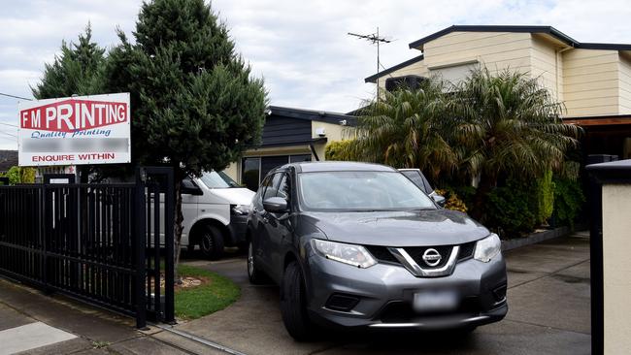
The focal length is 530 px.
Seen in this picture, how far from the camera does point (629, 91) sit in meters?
15.5

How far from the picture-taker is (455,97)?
10344 millimetres

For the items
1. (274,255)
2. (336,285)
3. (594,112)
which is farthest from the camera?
(594,112)

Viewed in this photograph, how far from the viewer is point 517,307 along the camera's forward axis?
5.93 m

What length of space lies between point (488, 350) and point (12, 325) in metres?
4.75

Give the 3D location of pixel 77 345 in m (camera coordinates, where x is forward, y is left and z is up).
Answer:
(4.84, 2.17, -1.53)

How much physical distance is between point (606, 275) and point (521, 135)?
699 cm

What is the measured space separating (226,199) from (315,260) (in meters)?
5.42

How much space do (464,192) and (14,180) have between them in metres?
18.5

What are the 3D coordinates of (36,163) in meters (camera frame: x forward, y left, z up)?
(7.11, 3.73, 0.19)

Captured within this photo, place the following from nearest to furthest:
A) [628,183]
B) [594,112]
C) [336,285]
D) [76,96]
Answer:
[628,183]
[336,285]
[76,96]
[594,112]

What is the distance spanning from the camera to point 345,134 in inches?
483

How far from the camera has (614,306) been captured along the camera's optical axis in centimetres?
338

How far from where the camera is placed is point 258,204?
7.13 m

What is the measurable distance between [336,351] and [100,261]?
2.86 m

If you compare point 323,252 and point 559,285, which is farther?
point 559,285

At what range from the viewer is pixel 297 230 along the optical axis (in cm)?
491

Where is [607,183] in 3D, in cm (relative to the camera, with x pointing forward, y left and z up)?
(339, -186, -4)

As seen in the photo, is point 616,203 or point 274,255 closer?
point 616,203

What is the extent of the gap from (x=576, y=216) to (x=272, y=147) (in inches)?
338

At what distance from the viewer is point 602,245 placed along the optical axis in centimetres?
346

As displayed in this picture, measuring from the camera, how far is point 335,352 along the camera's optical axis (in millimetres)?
4508
